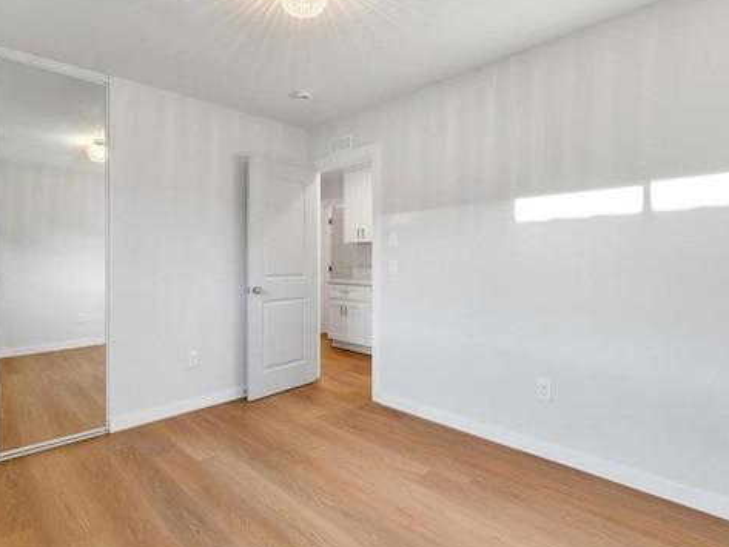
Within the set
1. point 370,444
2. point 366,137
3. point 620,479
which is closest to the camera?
point 620,479

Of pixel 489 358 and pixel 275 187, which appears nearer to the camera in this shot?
pixel 489 358

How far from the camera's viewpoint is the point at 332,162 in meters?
3.81

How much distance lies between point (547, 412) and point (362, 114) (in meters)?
2.64

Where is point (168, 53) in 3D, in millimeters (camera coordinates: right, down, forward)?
(-1206, -1354, 2427)

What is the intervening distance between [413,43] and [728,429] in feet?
8.21

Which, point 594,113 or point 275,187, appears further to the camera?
point 275,187

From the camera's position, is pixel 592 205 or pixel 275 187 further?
pixel 275 187

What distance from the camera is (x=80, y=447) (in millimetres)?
2508

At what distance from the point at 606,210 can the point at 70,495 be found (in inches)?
124

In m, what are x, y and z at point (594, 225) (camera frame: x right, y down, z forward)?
(1.25, -0.27, 2.35)

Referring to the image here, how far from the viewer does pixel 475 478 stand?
7.58 ft

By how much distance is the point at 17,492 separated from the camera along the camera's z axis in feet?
6.53

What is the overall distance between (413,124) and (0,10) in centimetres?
253

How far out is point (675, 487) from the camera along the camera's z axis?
212 cm

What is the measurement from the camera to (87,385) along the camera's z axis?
8.91ft

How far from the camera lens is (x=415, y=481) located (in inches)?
88.9

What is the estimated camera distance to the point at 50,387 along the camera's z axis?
2.58 meters

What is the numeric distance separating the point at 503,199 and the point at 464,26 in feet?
3.39

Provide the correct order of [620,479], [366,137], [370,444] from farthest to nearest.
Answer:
[366,137], [370,444], [620,479]

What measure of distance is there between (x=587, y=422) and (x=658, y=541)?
24.8 inches

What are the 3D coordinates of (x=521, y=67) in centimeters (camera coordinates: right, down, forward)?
(96, -128, 260)

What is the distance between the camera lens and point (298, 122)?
12.5 ft
